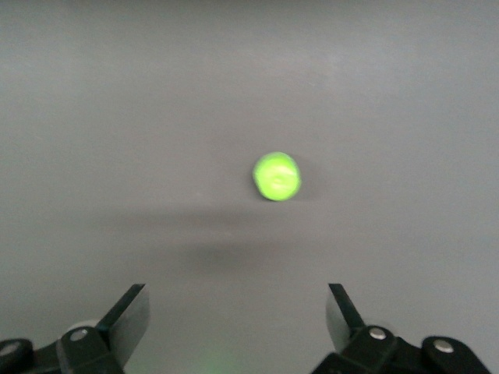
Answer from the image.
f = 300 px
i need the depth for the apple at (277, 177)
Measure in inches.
17.5
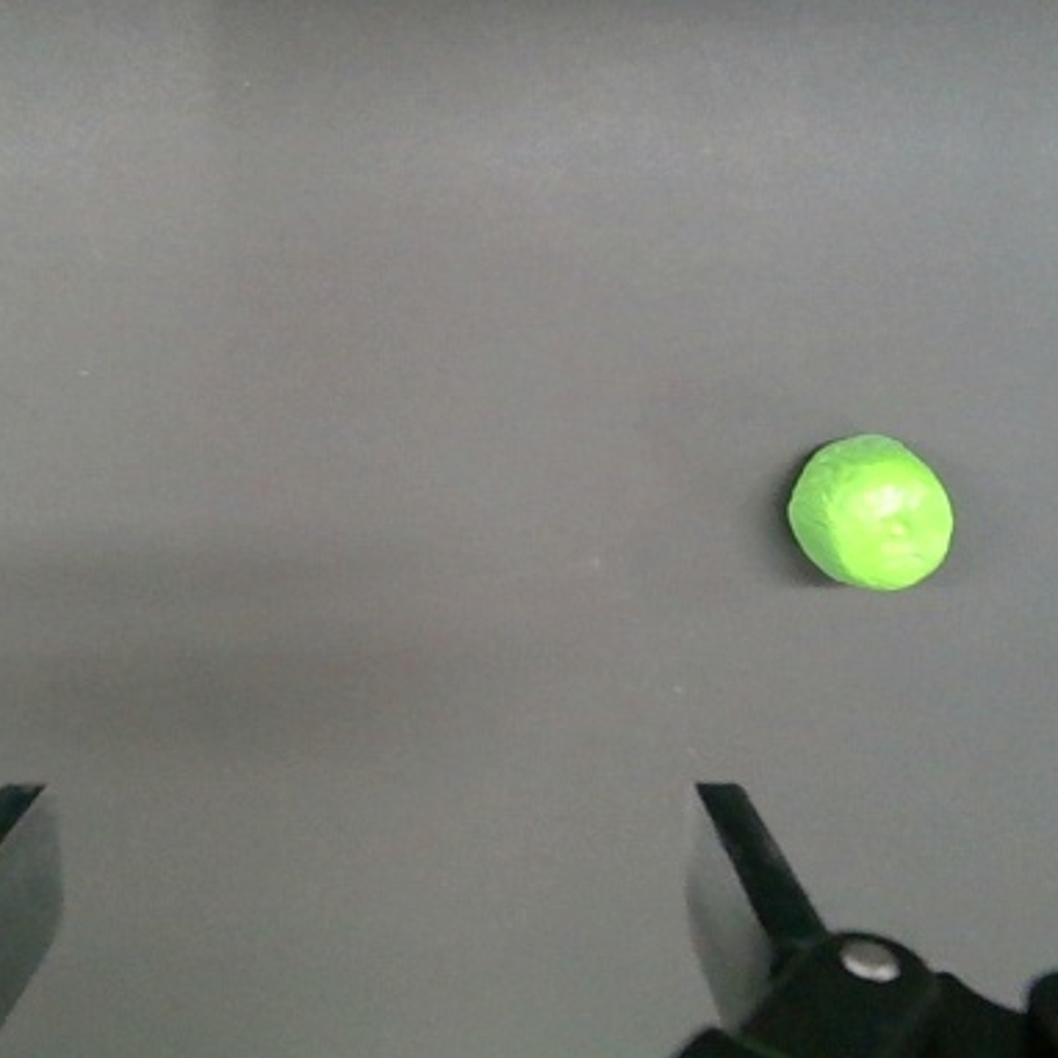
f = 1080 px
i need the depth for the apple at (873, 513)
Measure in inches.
19.8
